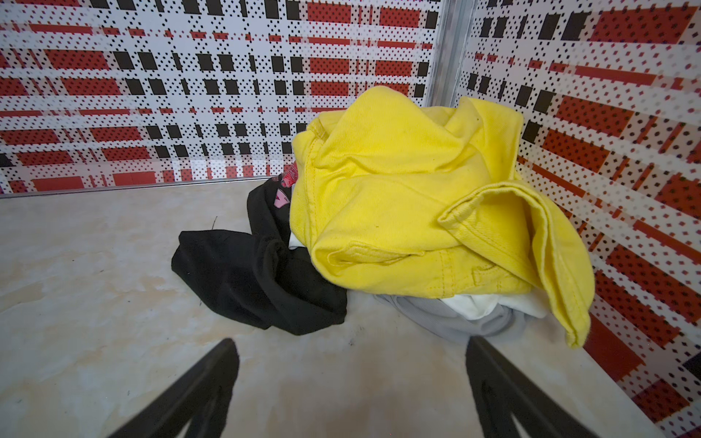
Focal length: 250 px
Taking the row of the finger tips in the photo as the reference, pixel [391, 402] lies below it.
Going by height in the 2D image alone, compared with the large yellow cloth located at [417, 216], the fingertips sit lower.
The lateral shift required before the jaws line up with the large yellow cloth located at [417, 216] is 53 mm right.
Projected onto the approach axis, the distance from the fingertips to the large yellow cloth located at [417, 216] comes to 115 mm.
